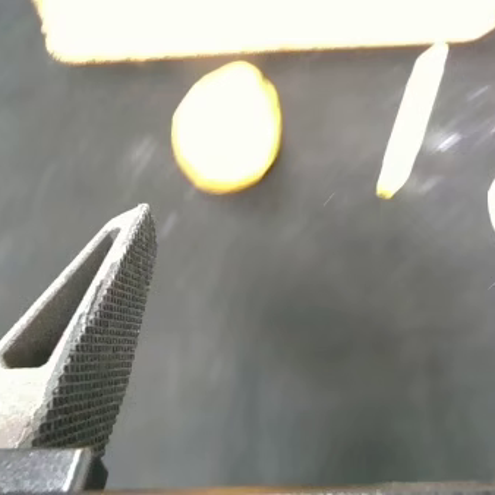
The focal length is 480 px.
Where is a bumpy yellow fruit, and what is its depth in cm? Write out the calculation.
Position in the image: (227, 116)
Edges: (172, 127), (280, 127)
Size in pixels = 280 - 172 = 108 px
True size ~ 7.2 cm
Depth = focal length * true size / size in pixels = 480 * 7.2 / 108 = 32.0 cm
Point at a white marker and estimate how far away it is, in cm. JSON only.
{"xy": [422, 87], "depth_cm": 40.5}
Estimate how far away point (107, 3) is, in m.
0.385
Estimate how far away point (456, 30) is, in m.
0.429
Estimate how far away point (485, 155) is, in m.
0.377
